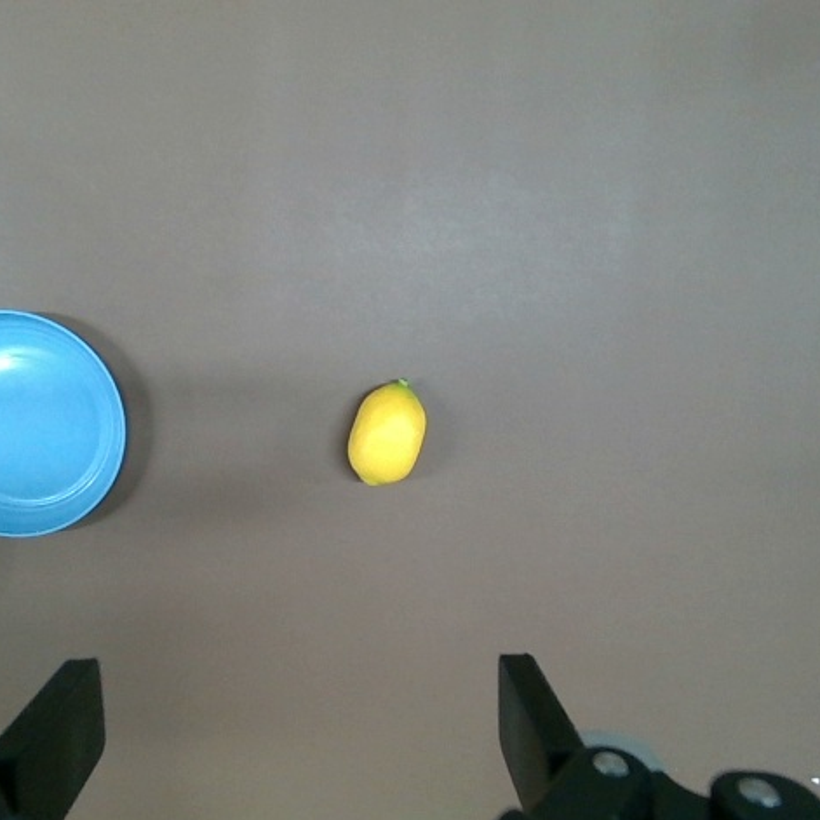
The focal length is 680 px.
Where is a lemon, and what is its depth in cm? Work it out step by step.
Pixel: (387, 434)
Endpoints: (372, 485), (403, 380)
Span in pixels = √((403 - 372)² + (485 - 380)²) = 109 px
Actual span ≈ 9.2 cm
Depth = focal length × actual span / span in pixels = 680 × 9.2 / 109 = 57.4 cm
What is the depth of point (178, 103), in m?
0.563
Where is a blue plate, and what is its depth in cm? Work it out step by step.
Pixel: (7, 408)
Endpoints: (8, 310), (8, 535)
Span in pixels = 535 - 310 = 225 px
Actual span ≈ 19.7 cm
Depth = focal length × actual span / span in pixels = 680 × 19.7 / 225 = 59.5 cm
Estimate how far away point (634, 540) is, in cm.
62.5
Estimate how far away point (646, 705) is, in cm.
65.1
